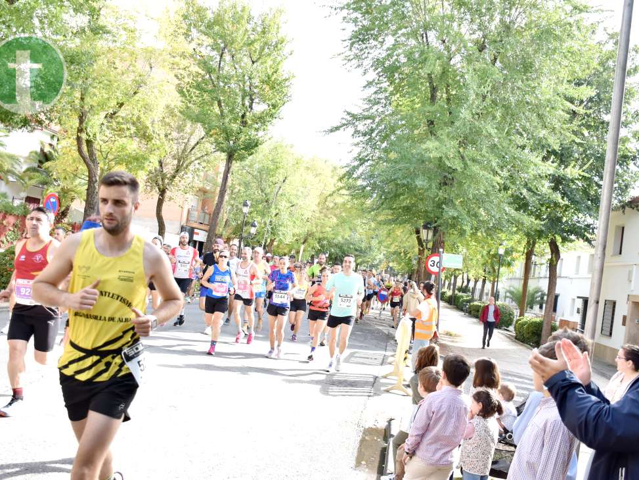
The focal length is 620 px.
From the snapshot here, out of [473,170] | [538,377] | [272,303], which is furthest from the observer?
[473,170]

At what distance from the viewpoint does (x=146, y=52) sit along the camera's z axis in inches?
923

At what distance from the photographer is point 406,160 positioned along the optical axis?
745 inches

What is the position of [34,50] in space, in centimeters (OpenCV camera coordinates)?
(-565, -375, 1247)

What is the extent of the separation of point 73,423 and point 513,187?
60.1ft

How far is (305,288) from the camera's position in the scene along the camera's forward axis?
14098mm

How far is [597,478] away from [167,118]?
36.3m

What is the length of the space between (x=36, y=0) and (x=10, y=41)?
5.15 feet

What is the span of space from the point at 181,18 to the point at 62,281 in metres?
27.9

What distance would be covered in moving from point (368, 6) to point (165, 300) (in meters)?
18.8

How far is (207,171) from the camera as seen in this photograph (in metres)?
41.8

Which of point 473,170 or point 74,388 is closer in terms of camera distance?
point 74,388

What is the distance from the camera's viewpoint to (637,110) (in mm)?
25749

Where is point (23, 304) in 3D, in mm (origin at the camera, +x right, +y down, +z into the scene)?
(-2926, 634, 6226)

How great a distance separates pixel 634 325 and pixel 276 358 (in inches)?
709

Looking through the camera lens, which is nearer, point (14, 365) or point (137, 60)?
point (14, 365)

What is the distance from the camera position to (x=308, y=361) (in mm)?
11943

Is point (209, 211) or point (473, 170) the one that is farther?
point (209, 211)

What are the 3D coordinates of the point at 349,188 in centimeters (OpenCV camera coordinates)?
(106, -184, 2193)

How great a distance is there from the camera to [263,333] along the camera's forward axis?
627 inches

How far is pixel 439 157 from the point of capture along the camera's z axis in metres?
18.7

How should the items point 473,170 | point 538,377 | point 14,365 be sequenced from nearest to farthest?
1. point 538,377
2. point 14,365
3. point 473,170

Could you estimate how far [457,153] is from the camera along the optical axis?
1833cm
